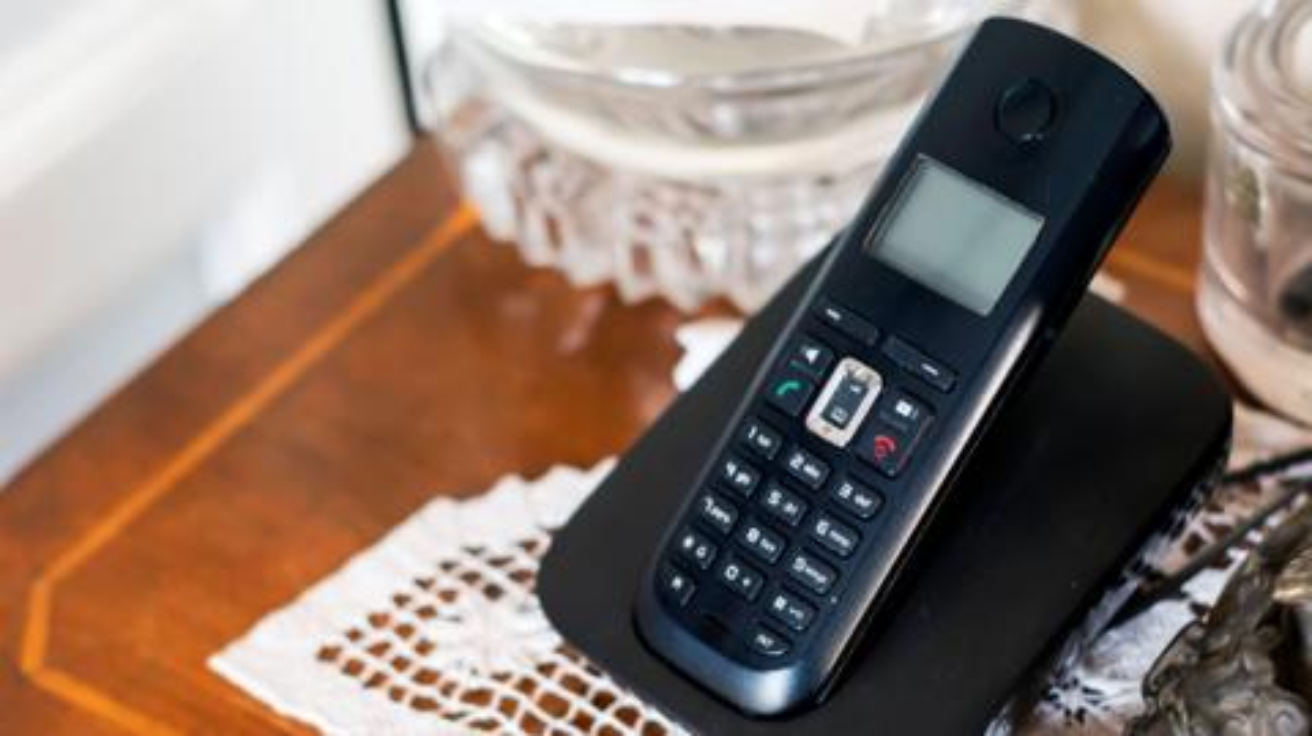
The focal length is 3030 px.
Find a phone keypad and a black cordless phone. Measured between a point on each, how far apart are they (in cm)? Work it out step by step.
Phone keypad: at (802, 482), depth ~ 60.9 cm
Black cordless phone: at (897, 365), depth ~ 60.2 cm
Offset in the image plane ~ 3.0 cm
Depth offset = 60.9 - 60.2 = 0.7 cm
Straight-line distance = sqrt(offset in the image plane**2 + depth offset**2) = sqrt(3.0**2 + 0.7**2) = 3.1 cm
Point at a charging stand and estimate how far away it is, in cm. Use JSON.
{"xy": [971, 556], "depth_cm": 62.5}
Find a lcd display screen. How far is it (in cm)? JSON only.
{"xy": [955, 236], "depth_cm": 60.2}
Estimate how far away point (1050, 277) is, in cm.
59.3
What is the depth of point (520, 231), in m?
0.748
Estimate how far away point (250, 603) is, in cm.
68.1
